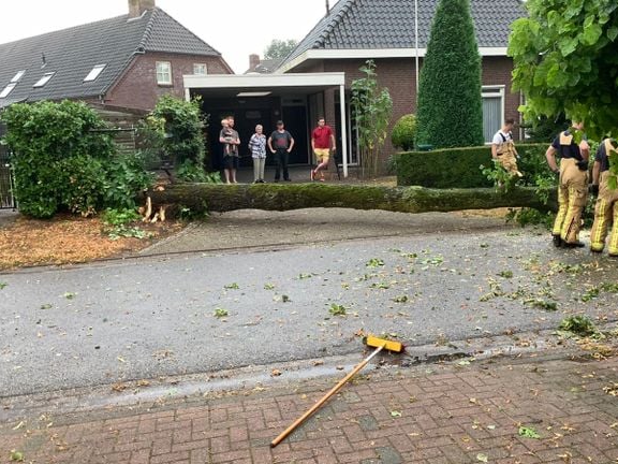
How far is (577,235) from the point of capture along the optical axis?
843 centimetres

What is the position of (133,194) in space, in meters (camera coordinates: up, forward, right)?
(0.66, 11.81, -3.12)

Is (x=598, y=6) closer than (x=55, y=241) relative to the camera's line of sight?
Yes

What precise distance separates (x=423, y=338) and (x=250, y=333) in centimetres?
148

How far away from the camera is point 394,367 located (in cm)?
470

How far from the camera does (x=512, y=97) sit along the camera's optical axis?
66.8ft

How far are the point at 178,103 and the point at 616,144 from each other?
10.3 metres

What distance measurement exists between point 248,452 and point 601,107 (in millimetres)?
2863

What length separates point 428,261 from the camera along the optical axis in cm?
817

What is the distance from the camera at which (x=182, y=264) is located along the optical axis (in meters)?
8.80

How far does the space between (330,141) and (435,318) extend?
38.7ft

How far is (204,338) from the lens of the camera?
559cm

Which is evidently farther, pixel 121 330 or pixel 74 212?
pixel 74 212

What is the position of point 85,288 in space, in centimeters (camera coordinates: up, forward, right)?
(-65, 767, -257)

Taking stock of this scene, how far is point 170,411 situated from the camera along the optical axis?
4090 millimetres

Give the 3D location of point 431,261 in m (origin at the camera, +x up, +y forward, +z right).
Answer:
(-0.37, 8.16, 1.55)

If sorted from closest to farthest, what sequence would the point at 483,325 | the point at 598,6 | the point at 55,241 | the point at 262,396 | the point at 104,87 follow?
1. the point at 598,6
2. the point at 262,396
3. the point at 483,325
4. the point at 55,241
5. the point at 104,87

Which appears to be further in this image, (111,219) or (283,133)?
(283,133)

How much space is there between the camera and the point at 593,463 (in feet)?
10.3

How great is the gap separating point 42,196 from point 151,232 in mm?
2171

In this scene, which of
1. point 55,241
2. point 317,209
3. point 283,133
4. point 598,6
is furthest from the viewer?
point 283,133

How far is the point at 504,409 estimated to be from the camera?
3814 mm

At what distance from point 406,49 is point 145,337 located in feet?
51.4
